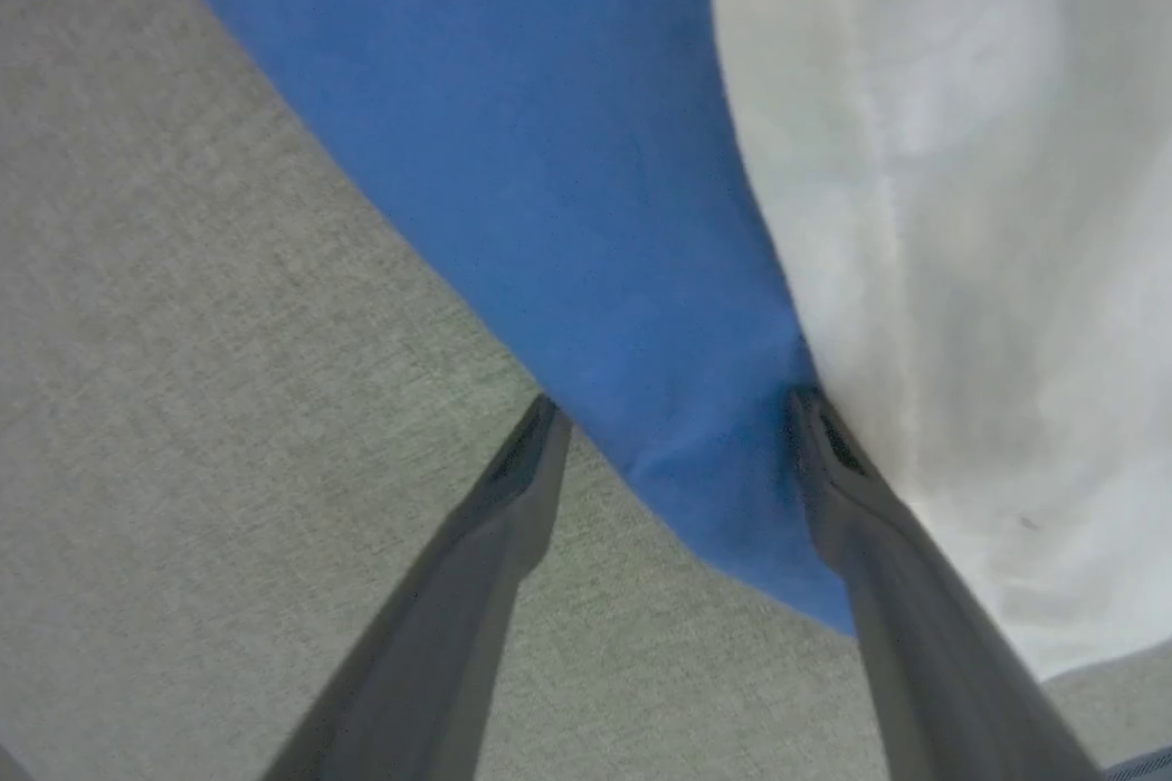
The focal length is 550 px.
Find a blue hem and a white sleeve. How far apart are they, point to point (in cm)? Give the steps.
Blue hem: at (661, 318), depth: about 9.5 cm
White sleeve: at (1064, 318), depth: about 8.8 cm
Offset in the image plane: about 6.6 cm
Depth offset = 9.5 - 8.8 = 0.7 cm
Distance = sqrt(offset in the image plane^2 + depth offset^2) = sqrt(6.6^2 + 0.7^2) = 6.6 cm
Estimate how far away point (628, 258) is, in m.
0.092
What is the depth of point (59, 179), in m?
0.100
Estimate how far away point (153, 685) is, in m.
0.146
